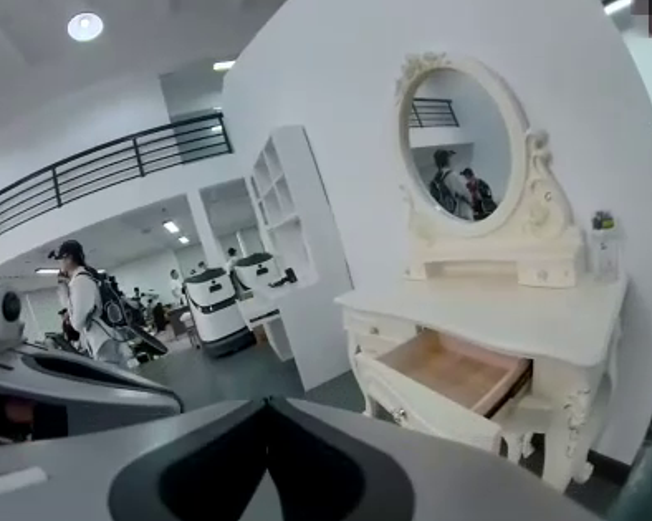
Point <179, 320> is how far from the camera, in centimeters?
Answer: 393.9 cm
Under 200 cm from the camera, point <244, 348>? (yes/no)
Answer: no
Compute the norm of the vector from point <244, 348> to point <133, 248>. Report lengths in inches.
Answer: 116.3 in
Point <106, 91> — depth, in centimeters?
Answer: 267.2 cm
